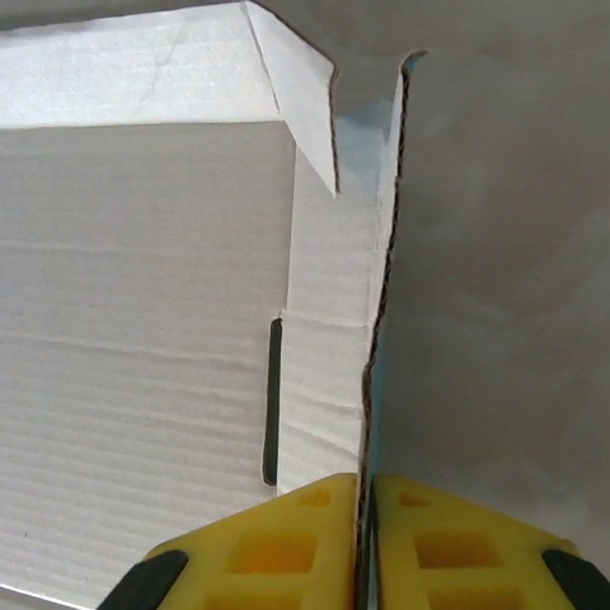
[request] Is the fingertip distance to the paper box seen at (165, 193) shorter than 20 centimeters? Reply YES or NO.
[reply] YES
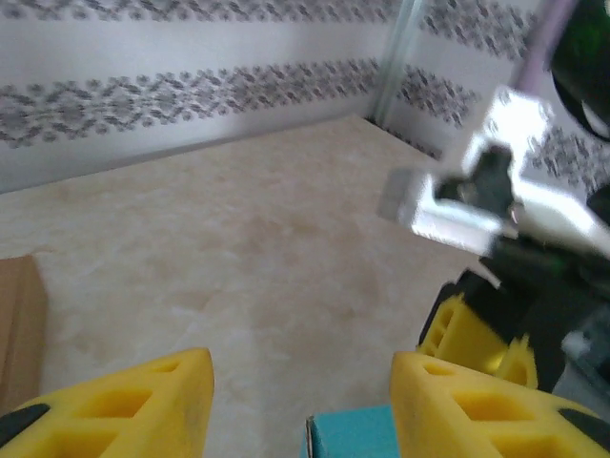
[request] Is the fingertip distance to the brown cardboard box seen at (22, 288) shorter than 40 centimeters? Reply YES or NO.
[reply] YES
